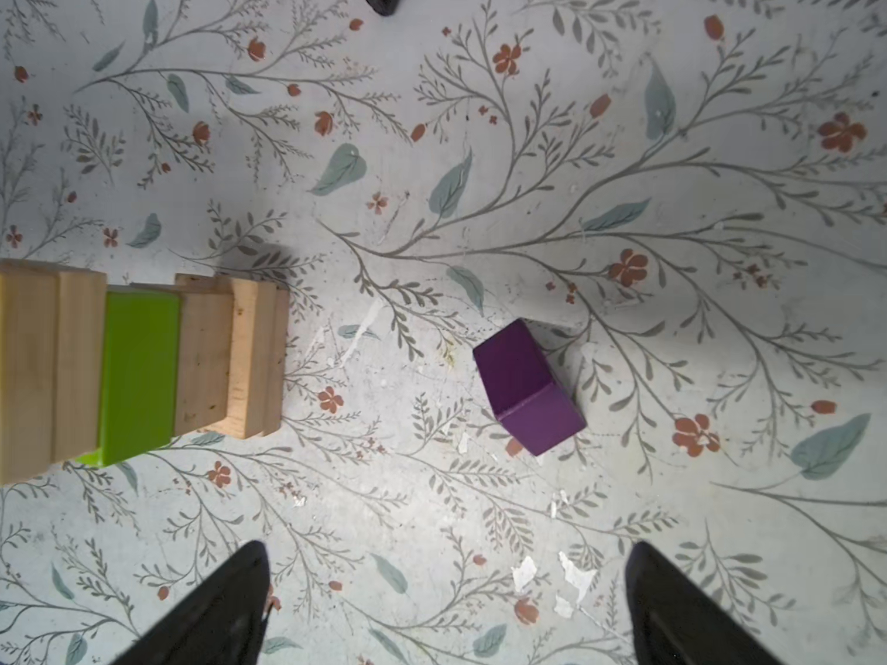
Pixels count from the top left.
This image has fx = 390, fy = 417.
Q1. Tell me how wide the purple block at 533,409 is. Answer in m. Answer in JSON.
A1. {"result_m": 0.029}

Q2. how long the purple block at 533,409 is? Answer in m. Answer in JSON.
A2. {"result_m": 0.056}

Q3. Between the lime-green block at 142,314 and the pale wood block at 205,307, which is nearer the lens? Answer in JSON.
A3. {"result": "lime-green block"}

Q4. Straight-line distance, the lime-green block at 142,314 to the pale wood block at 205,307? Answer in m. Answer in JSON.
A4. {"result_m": 0.029}

